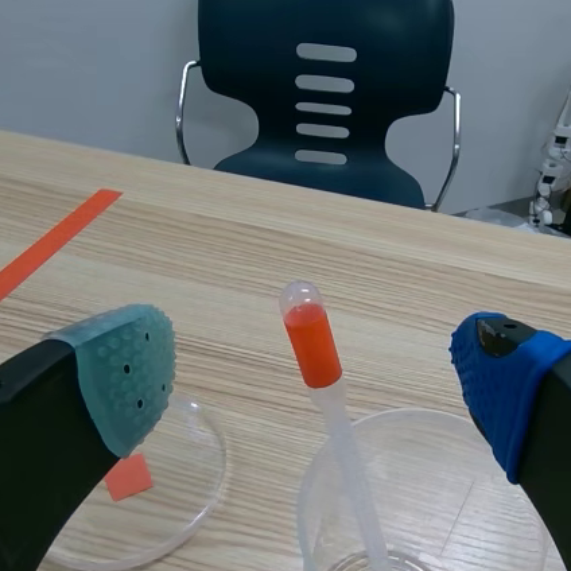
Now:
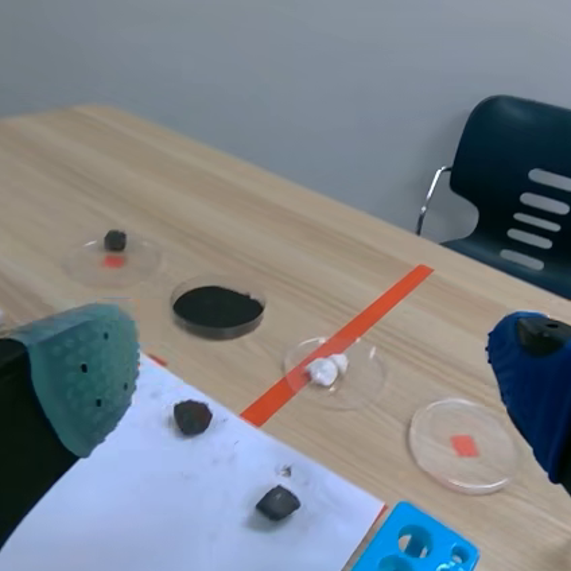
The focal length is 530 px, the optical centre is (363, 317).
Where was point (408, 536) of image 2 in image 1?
out of view
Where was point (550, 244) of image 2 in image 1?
[346, 132]
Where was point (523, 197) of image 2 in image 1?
[299, 81]
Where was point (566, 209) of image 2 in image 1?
[350, 85]
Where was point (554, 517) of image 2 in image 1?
[282, 555]
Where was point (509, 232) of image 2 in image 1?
[298, 128]
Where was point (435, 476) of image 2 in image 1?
[64, 557]
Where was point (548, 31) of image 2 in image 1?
out of view
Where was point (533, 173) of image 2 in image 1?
[301, 48]
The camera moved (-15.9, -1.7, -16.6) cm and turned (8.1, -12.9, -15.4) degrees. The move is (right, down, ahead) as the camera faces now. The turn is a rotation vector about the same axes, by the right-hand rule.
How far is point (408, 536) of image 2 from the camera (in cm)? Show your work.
Same point in image 1: out of view, so can't triangulate
Depth ≈ 28.6 cm
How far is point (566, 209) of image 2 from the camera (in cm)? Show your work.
Same point in image 1: (350, 85)
Lens distortion: small
Without the rotation = (350, 85) rotated by (-8.1, 12.9, 15.4) degrees = (519, 184)
Shift in x = 519 - 566 = -47 px
Pixels from centre = 519 - 363 = 156 px
Depth = (focal length × move right - pixels from centre × move ahead) / shift = (530 × (-15.9) - 156 × (-16.6)) / (-47) = (-8427 - (-2589.6)) / (-47) = -5837.4 / (-47) = 124.2 cm
